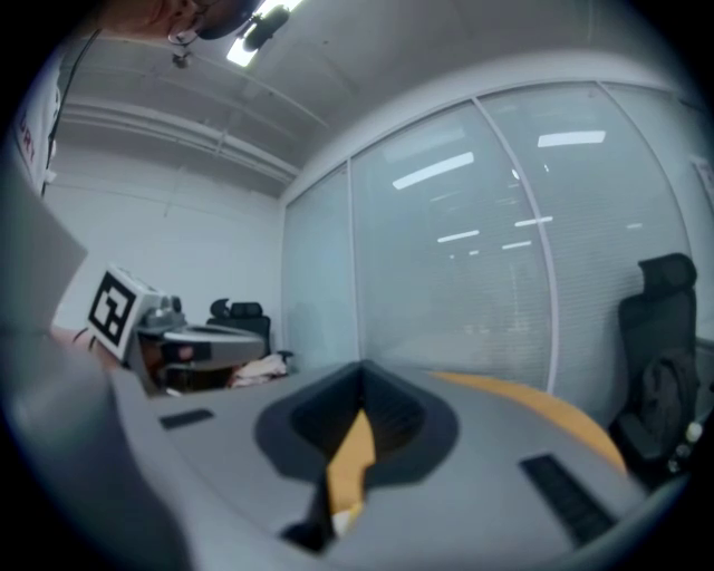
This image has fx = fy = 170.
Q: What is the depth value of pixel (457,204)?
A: Depth: 75.1 centimetres.
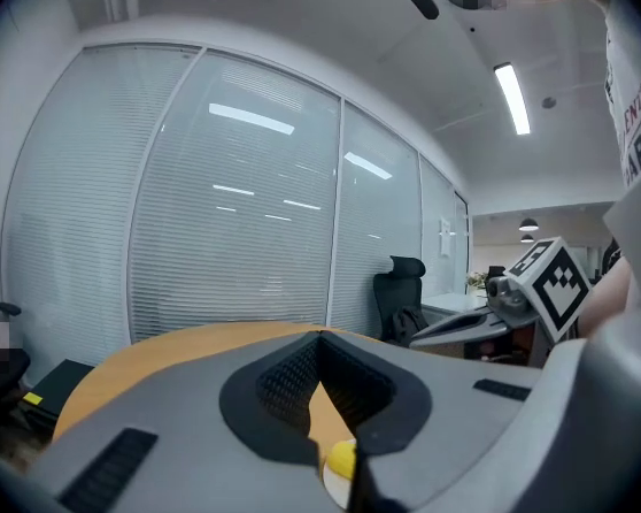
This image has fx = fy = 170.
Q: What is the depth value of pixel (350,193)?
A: Depth: 110.9 centimetres.
